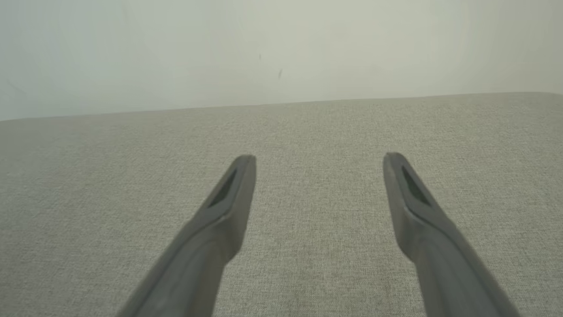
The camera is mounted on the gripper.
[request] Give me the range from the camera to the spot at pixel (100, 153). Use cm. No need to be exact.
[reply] 38
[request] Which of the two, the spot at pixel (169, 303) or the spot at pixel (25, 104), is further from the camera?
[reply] spot at pixel (25, 104)
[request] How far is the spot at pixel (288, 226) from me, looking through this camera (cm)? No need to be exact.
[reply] 24
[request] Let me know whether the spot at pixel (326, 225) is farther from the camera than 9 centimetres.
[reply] Yes.
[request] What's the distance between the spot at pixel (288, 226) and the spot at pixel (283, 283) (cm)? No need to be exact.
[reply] 5
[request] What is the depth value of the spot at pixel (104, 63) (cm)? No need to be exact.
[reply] 67
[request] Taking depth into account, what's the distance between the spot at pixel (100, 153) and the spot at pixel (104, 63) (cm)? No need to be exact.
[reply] 37
